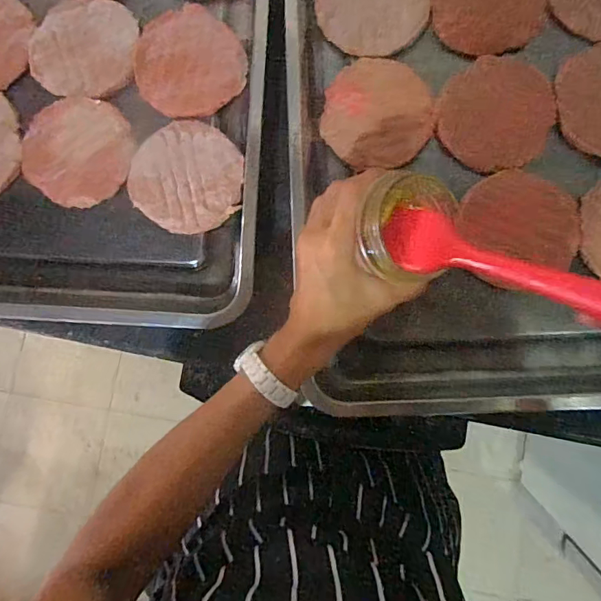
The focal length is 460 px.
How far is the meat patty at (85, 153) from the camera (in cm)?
46.6
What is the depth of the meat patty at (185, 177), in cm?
45.8
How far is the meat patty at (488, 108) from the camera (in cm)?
44.9
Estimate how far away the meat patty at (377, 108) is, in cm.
45.4
